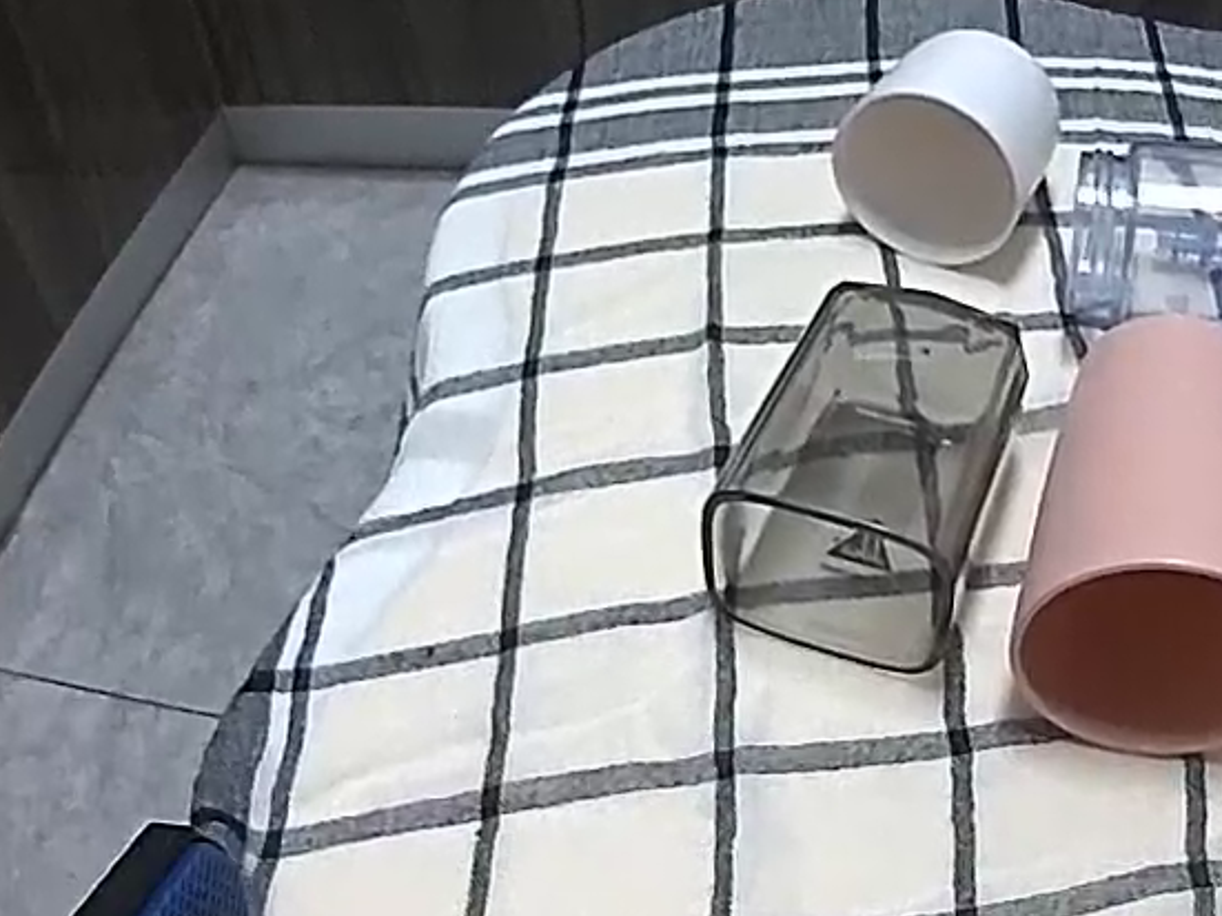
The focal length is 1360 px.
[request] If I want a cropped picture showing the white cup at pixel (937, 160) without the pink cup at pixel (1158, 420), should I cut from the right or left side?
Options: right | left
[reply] right
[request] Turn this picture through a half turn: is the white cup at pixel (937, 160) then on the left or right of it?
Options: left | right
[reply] left
